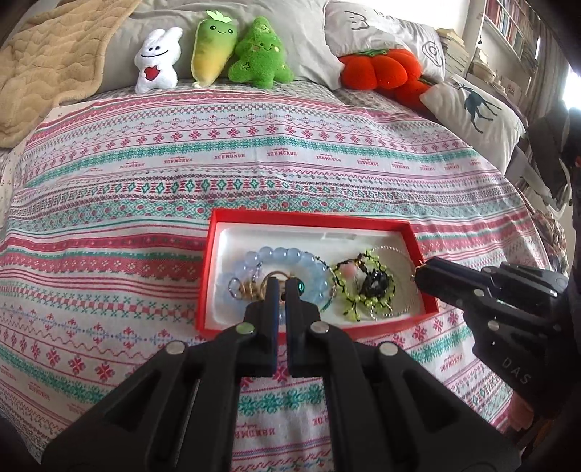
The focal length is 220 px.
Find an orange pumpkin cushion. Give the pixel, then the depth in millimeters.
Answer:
(381, 69), 534 millimeters

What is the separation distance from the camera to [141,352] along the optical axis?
0.125 meters

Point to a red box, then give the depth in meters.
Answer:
[309, 215], 0.176 meters

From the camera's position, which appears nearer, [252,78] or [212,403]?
[212,403]

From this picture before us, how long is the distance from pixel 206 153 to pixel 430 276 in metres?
0.286

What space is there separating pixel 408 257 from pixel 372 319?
0.069m

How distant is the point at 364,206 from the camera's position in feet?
0.843

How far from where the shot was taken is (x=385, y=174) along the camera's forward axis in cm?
32.6

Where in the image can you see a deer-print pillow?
(476, 112)

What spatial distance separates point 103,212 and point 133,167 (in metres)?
0.093

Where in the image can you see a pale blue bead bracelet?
(286, 254)

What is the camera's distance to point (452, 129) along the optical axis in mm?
519

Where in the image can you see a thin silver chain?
[392, 250]

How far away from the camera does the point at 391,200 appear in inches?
11.39

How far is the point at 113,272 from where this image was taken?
0.153m

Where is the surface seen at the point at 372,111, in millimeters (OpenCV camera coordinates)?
(196, -250, 400)

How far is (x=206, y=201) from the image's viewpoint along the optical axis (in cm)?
22.4

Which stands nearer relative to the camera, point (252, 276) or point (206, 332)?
point (206, 332)

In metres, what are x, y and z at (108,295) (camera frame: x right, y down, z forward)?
(-0.146, 0.056, 0.141)

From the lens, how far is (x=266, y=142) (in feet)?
0.977

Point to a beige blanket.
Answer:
(47,61)

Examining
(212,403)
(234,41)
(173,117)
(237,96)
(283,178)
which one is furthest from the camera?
(234,41)

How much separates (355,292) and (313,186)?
152 mm
